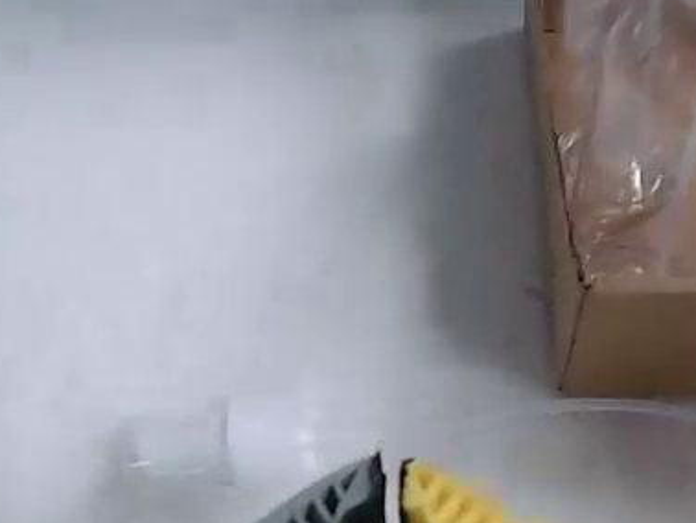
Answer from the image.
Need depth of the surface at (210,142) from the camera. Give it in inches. 10.9 inches
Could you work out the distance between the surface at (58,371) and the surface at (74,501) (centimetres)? 3.8 centimetres
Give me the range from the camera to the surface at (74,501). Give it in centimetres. 21.0 centimetres
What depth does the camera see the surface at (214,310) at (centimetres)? 23.9 centimetres
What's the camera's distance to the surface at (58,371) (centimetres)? 23.2 centimetres
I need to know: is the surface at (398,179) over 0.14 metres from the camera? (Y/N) Y
